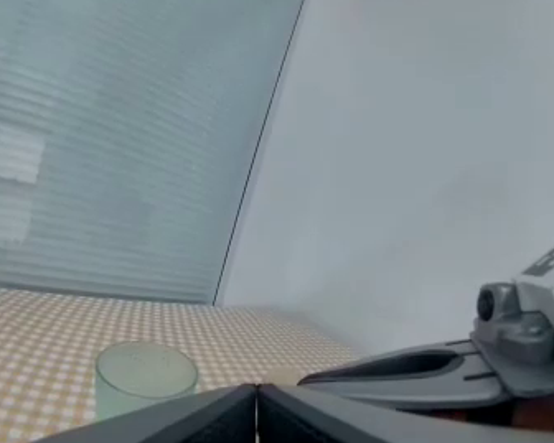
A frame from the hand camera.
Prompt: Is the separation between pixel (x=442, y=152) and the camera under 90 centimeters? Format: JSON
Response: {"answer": true}

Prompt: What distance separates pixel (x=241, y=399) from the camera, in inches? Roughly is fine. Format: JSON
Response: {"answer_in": 3}

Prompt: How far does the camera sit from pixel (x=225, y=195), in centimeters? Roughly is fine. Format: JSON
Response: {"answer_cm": 68}

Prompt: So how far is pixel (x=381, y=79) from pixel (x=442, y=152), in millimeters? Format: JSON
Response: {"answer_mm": 267}

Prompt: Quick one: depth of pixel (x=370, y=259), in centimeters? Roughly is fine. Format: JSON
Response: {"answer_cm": 62}

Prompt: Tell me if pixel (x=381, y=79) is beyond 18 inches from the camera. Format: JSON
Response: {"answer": true}

